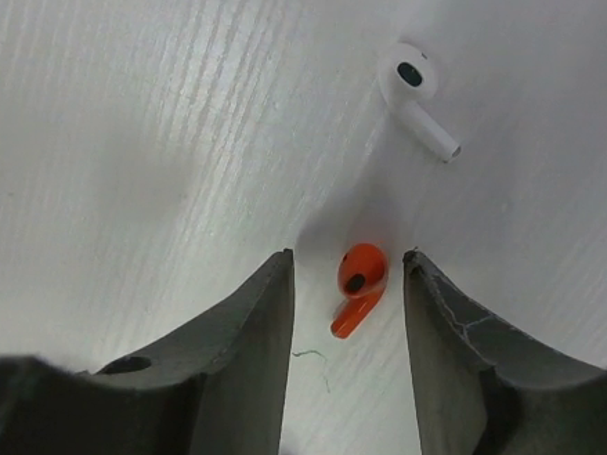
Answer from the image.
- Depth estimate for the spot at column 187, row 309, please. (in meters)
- 0.173 meters
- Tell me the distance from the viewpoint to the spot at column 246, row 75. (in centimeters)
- 14.1 centimeters
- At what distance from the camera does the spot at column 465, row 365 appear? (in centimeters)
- 7.3 centimeters
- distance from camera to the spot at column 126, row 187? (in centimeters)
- 16.1 centimeters
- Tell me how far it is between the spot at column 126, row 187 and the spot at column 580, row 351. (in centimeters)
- 14.1 centimeters
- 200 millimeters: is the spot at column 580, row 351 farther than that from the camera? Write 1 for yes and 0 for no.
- 0
